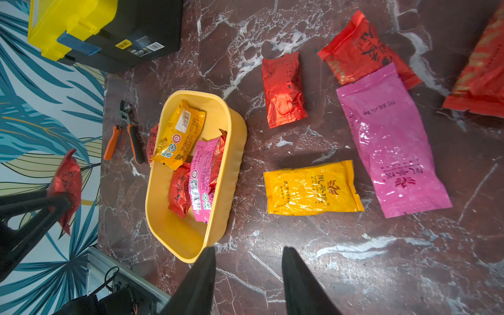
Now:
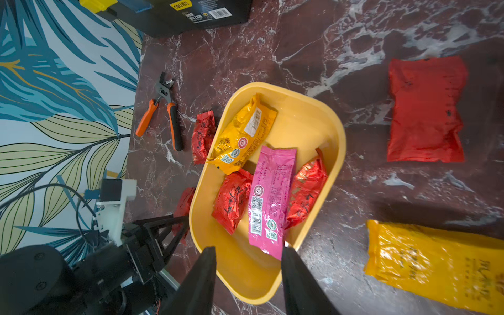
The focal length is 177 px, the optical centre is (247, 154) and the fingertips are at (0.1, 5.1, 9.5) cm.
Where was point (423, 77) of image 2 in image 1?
[277, 67]
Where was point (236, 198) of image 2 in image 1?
[182, 186]
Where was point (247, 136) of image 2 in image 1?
[179, 133]
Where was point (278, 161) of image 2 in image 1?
[209, 149]
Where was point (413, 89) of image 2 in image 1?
[272, 76]
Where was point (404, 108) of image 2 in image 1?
[268, 89]
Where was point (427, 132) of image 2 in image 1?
[283, 102]
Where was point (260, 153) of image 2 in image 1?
[196, 146]
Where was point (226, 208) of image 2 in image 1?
[176, 197]
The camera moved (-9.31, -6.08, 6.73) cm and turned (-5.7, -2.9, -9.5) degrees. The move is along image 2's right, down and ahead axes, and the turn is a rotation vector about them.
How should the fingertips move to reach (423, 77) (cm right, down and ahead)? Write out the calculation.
In image 1: (277, 67)
Lens distortion: small
With the camera's turn undone = (277, 67) rotated by (5.7, 2.9, 9.5) degrees = (305, 50)
Parallax in x = 305 - 423 = -118 px
Pixels from centre = 305 - 247 = 58 px
Depth = (focal length × move right - pixels from centre × move ahead) / parallax = (177 × (-9.31) - 58 × 6.73) / (-118) = (-1647.87 - 390.34) / (-118) = -2038.21 / (-118) = 17.3 cm
Right of the camera ≈ 17.3 cm
Down from the camera ≈ -7.0 cm
From the fingertips = (right, down, depth) - fingertips = (17.3, -7.0, 17.3) - (0.1, 5.1, 9.5) = (17.2, -12.1, 7.8) cm
Would the fingertips close on that exact spot? no
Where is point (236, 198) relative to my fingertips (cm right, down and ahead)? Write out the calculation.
In image 1: (182, 186)
Lens distortion: small
With the camera's turn undone = (182, 186) rotated by (5.7, 2.9, 9.5) degrees = (190, 158)
Parallax in x = 190 - 236 = -46 px
Pixels from centre = 190 - 247 = -57 px
Depth = (focal length × move right - pixels from centre × move ahead) / parallax = (177 × (-9.31) - (-57) × 6.73) / (-46) = (-1647.87 - (-383.61)) / (-46) = -1264.26 / (-46) = 27.5 cm
Right of the camera ≈ -1.6 cm
Down from the camera ≈ 6.3 cm
From the fingertips = (right, down, depth) - fingertips = (-1.6, 6.3, 27.5) - (0.1, 5.1, 9.5) = (-1.7, 1.2, 18.0) cm
Would the fingertips close on that exact spot? no
